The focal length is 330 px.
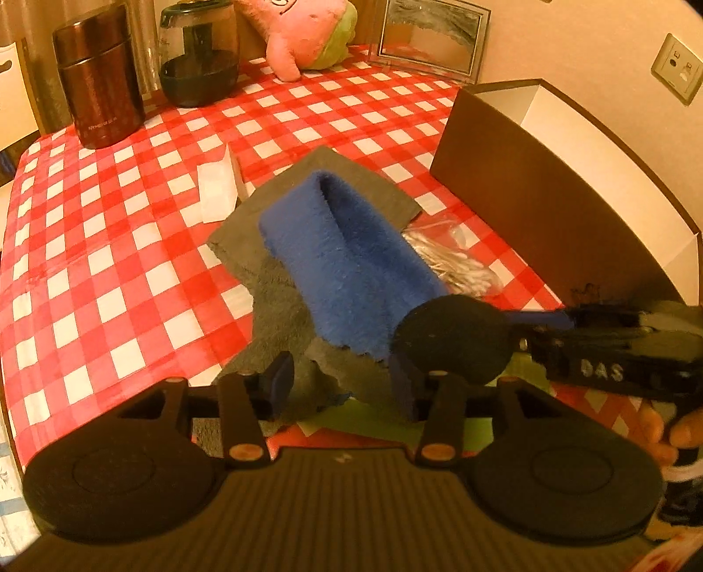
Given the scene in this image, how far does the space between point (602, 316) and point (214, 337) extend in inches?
11.36

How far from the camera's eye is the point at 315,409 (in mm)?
205

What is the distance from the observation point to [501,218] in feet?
1.003

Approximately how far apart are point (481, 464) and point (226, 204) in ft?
0.994

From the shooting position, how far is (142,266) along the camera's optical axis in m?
0.254

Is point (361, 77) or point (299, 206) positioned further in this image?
point (361, 77)

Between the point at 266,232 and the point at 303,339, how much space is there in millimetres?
76

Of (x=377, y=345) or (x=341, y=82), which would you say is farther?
(x=341, y=82)

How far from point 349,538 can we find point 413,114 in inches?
19.50

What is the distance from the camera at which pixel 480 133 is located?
0.893 ft

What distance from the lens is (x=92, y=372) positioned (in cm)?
19.8

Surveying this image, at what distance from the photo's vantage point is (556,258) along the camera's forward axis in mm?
271

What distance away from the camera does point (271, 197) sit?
0.946 feet

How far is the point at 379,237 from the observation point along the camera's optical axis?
0.234m

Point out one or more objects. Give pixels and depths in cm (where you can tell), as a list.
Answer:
- folded blue fleece cloth (351, 273): 18.6 cm
- white folded paper (215, 188): 30.7 cm
- pink plush (307, 31): 38.5 cm
- glass jar (197, 57)
- grey cloth (281, 308): 22.0 cm
- brown canister (99, 88): 26.8 cm

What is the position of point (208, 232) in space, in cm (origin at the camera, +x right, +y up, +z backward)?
(-12.5, 4.4, -28.2)

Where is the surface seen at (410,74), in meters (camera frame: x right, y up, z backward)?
(0.124, 0.385, -0.516)

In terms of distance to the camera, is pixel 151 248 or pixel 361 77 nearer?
pixel 151 248
